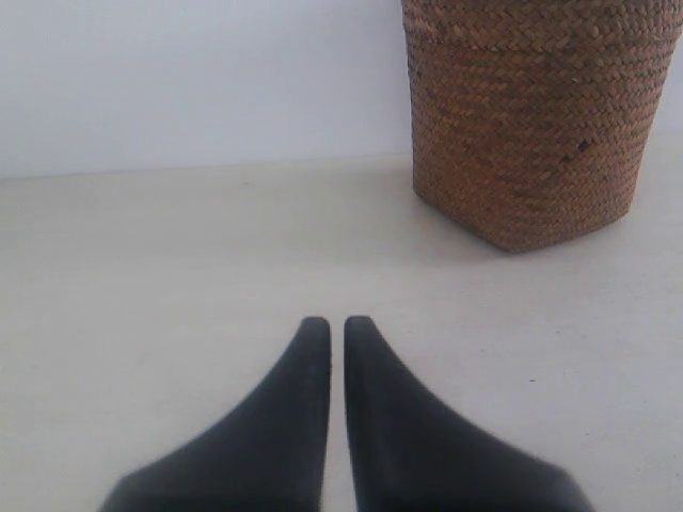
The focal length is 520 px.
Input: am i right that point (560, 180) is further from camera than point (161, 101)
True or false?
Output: False
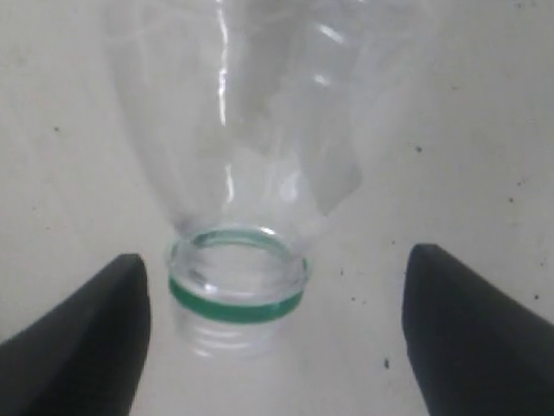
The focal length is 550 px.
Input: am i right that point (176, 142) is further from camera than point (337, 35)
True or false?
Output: True
